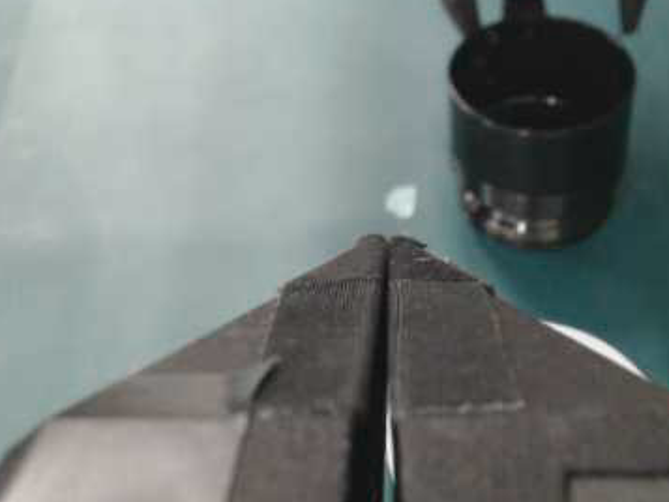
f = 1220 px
What's the difference between how far the spot at pixel (407, 21) is and how far the cup at (540, 154) is from the camera (m)? Just the number.
=> 0.160
How far into the scene is the spot at pixel (263, 218), counting from the camera (m)? Just the number.
=> 0.509
For this image, is the spot at pixel (83, 156) less than 1.1m away from the camera?
=> Yes.
